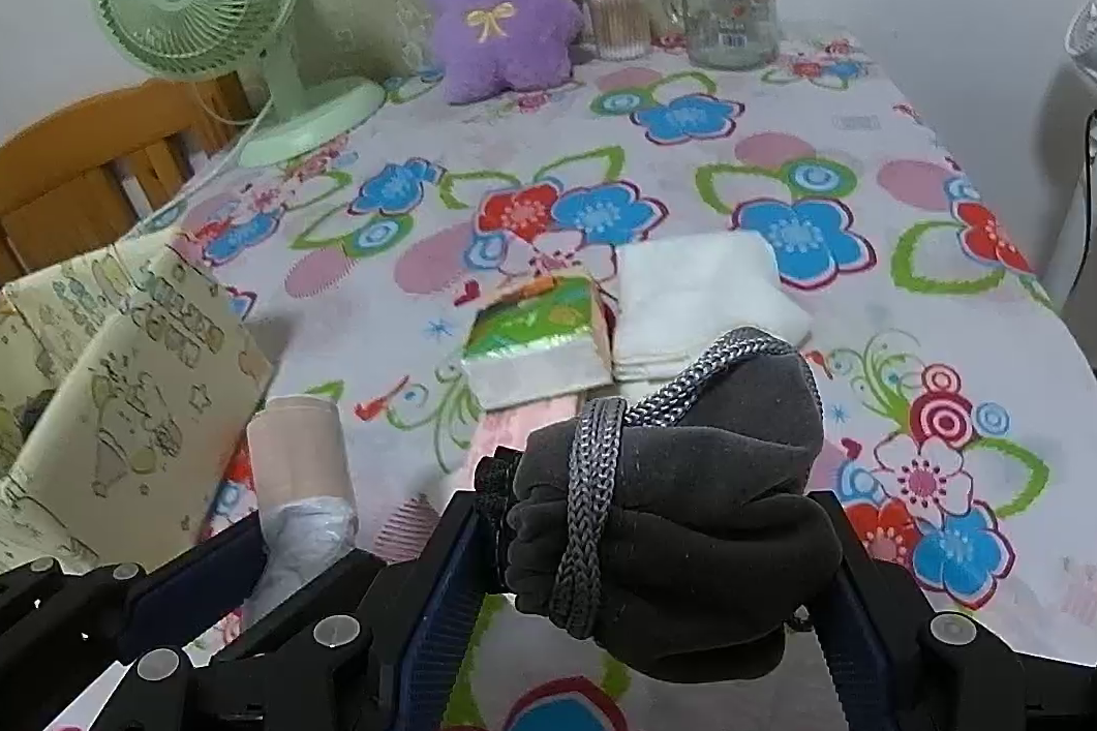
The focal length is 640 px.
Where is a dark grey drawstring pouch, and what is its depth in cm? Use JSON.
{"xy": [662, 528], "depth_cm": 9.4}
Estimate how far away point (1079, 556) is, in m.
0.179
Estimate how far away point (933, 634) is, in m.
0.072
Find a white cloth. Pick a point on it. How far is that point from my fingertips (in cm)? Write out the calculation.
Where the fingertips would meet: at (648, 519), depth ≈ 12.9 cm
White cloth: at (686, 291), depth ≈ 26.4 cm
Forward = object depth - fingertip depth = 26.4 - 12.9 = 13.5 cm
Right of the fingertips ≈ 1.7 cm
Down from the fingertips ≈ -5.8 cm
Total distance = √(forward² + right² + down²) = √(13.5² + 1.7² + (-5.8)²) = 14.8 cm
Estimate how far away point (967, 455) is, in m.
0.219
